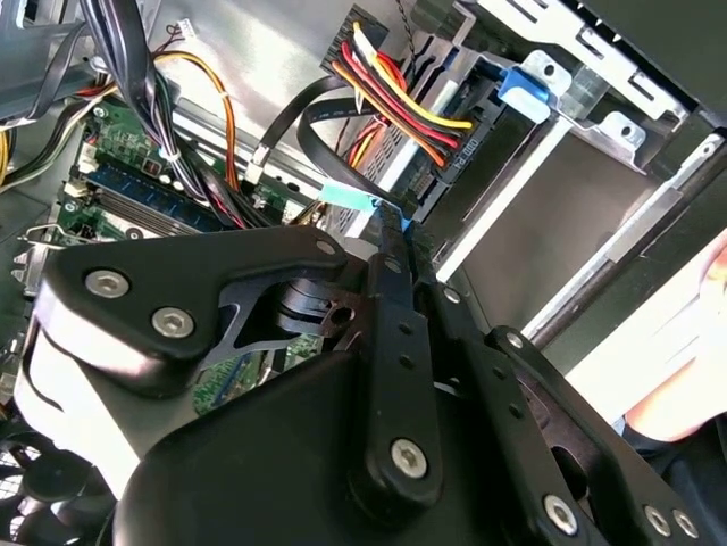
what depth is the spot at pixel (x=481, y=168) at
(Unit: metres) 0.161 metres
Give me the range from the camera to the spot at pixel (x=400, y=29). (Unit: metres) 0.269 metres
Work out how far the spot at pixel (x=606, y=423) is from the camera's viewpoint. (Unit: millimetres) 98 millimetres
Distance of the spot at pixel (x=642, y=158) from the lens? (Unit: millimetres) 151 millimetres
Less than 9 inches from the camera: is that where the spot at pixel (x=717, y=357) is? nope
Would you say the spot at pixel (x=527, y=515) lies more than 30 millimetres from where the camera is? yep
